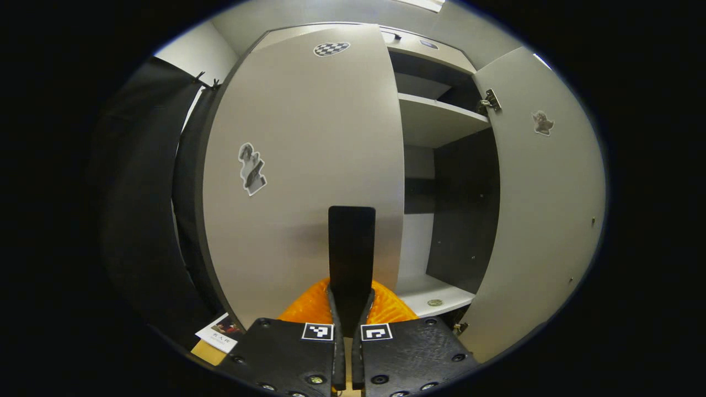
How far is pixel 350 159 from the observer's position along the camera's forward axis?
7.90 inches

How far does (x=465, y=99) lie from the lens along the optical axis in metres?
0.280

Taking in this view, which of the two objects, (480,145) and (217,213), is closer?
(217,213)

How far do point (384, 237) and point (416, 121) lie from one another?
0.875 feet

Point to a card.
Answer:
(218, 333)

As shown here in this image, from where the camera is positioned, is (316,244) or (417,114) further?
(417,114)

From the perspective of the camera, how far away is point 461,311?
0.278 meters

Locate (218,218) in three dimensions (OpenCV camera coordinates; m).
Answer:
(-0.172, 0.025, 0.181)

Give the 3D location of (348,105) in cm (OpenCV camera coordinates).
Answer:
(-0.4, -14.1, 19.8)

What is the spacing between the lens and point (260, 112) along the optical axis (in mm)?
182

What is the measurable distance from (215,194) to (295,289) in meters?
0.177

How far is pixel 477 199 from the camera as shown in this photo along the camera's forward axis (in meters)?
0.311

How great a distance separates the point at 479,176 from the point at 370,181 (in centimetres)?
27.1

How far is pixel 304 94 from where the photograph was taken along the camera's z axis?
7.48 inches

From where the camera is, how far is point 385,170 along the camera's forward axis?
0.677 feet

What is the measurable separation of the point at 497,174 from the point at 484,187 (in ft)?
0.166

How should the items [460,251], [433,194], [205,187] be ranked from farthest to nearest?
[433,194] → [460,251] → [205,187]

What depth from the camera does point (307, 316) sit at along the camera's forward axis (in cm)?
8.0
